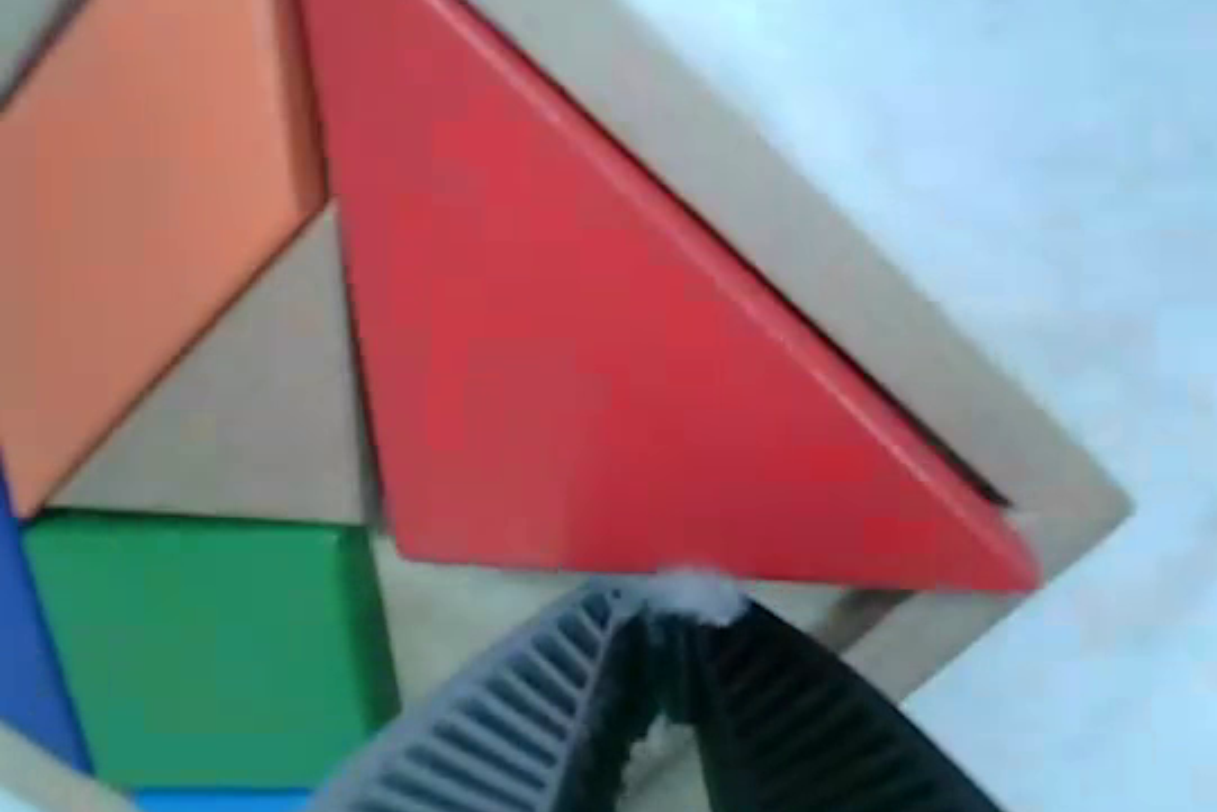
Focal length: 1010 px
- If a robot misplaced the green square onto the red triangle's location, which direction in the image fixes it, left or right?
(a) right
(b) left
- b
- Which direction should a lid resting on the green square be shifted in the image to cover the red triangle instead, right or left?
(a) right
(b) left
- a
- With a gradient filter shading the upper part of the frame, which of the red triangle or the green square receives heavier shading?
(a) the red triangle
(b) the green square
- a
- With a gradient filter shading the lower part of the frame, which of the red triangle or the green square receives heavier shading?
(a) the red triangle
(b) the green square
- b
